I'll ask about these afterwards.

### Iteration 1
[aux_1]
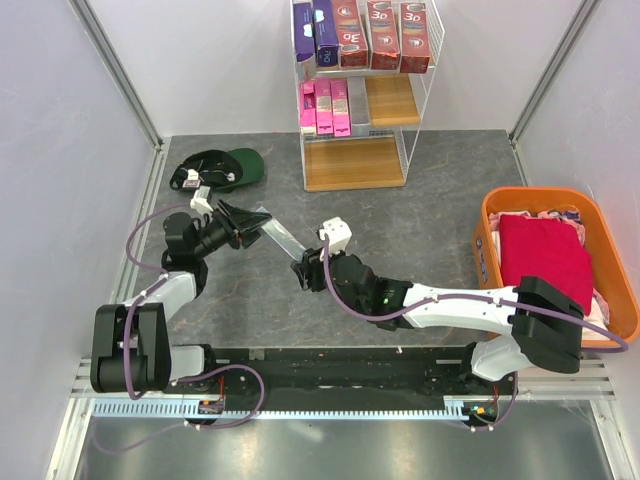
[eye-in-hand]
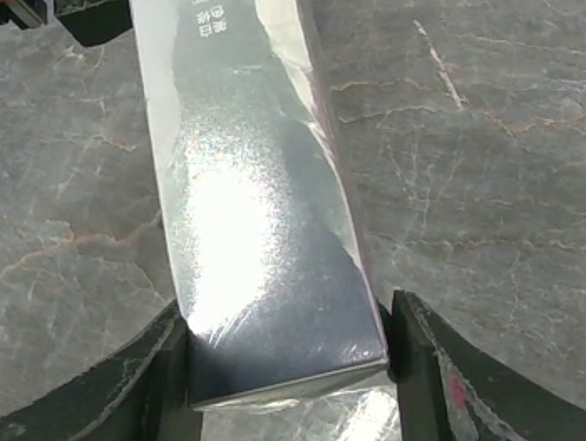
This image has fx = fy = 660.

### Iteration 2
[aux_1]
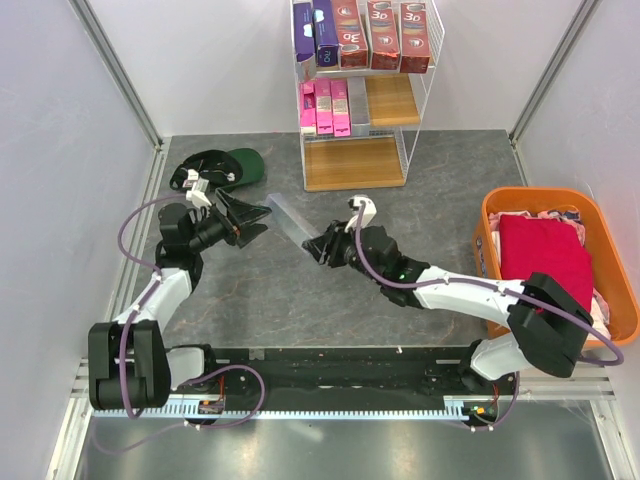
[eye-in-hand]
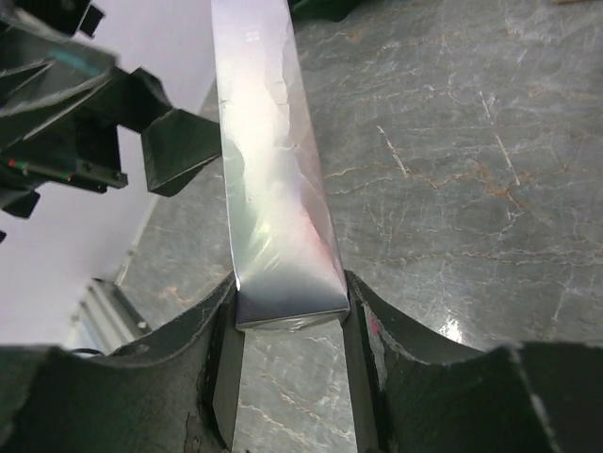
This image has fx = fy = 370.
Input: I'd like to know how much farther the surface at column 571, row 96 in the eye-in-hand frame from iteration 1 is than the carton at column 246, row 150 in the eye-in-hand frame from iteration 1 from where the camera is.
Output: 19.6 centimetres
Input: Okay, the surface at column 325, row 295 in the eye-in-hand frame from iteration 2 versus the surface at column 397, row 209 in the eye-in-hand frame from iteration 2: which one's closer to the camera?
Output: the surface at column 325, row 295 in the eye-in-hand frame from iteration 2
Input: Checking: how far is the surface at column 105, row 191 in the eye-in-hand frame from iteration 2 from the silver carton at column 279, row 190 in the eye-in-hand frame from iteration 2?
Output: 16.4 centimetres
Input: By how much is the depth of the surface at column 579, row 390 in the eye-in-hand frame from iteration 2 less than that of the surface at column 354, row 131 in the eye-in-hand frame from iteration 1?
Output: 32.8 centimetres
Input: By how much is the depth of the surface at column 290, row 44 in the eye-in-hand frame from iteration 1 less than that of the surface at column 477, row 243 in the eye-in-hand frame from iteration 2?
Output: 13.9 centimetres
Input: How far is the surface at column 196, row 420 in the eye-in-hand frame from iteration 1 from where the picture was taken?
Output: 12.7 centimetres
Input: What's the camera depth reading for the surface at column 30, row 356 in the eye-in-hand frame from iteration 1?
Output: 37.2 centimetres
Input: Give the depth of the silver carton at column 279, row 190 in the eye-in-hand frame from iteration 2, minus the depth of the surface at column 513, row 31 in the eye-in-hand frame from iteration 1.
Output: -22.0 centimetres
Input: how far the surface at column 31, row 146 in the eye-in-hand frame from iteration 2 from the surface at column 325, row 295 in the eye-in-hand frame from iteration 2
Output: 17.8 centimetres
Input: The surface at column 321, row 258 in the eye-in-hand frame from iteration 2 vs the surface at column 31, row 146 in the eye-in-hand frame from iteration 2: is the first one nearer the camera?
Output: yes
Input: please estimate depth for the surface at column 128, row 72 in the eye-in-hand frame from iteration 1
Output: 43.5 centimetres
